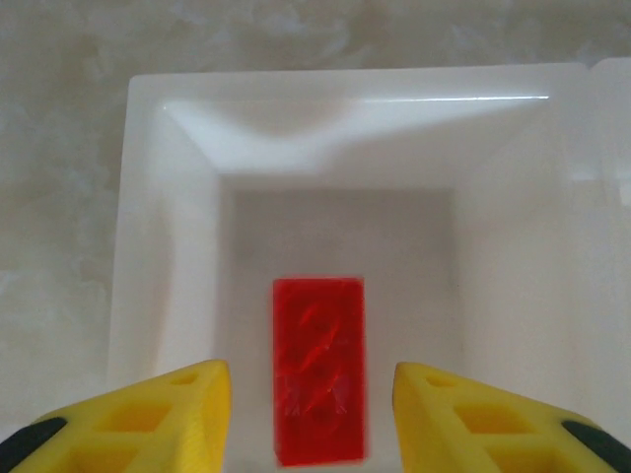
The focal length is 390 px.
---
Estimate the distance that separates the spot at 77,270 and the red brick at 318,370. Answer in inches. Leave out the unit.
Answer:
5.1
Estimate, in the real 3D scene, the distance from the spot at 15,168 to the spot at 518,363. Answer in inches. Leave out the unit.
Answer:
9.1
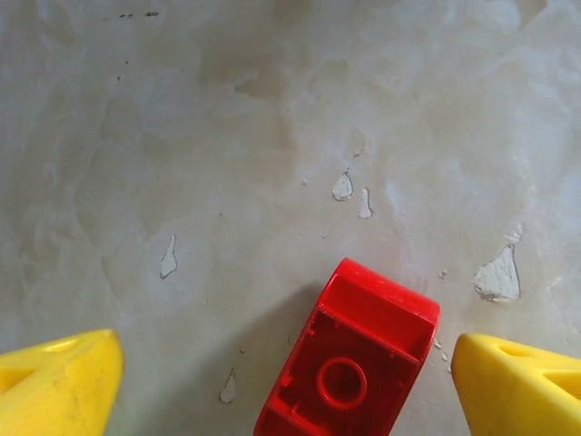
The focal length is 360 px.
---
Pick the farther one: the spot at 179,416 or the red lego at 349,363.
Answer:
spot at 179,416
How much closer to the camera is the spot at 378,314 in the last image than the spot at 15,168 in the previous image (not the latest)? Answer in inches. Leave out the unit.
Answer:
3.5
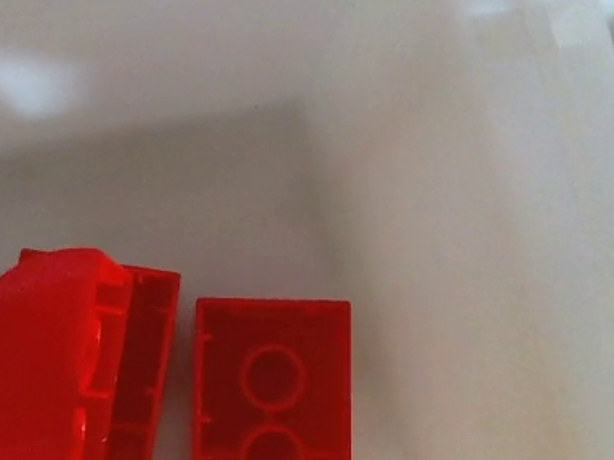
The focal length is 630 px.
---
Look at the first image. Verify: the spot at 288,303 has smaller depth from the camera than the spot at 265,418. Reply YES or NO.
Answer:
YES.
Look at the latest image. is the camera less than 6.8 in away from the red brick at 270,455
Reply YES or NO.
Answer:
YES.
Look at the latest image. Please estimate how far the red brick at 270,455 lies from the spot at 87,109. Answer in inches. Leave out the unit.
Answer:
3.3
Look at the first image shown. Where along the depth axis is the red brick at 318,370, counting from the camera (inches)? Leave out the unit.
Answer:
4.5
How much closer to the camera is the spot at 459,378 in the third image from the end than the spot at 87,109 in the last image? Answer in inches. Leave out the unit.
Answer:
2.2
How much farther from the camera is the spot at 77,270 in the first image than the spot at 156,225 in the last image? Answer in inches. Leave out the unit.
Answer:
1.1
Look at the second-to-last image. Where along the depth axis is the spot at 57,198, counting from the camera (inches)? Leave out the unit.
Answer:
6.2
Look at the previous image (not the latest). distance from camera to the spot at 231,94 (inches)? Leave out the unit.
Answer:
5.7
